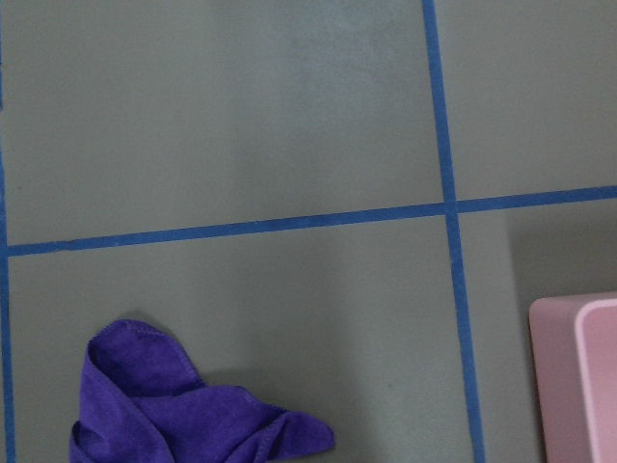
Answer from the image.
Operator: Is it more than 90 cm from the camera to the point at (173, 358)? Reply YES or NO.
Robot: NO
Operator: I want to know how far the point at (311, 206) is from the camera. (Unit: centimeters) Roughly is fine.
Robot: Approximately 38 cm.
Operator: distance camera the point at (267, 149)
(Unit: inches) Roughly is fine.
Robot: Roughly 15 in.
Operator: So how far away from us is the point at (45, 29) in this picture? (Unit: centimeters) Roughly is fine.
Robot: The camera is 42 cm from the point at (45, 29).
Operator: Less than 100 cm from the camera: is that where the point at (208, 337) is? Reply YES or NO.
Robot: YES
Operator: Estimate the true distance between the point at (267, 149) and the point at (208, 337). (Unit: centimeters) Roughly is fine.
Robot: I'd say 17 cm.
